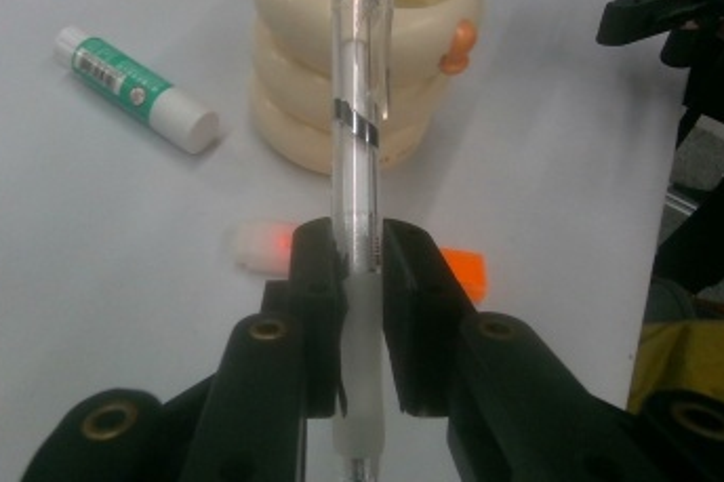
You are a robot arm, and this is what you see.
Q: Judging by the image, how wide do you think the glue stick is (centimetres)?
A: About 2.3 centimeters
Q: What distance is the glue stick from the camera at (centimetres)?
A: About 22.9 centimeters
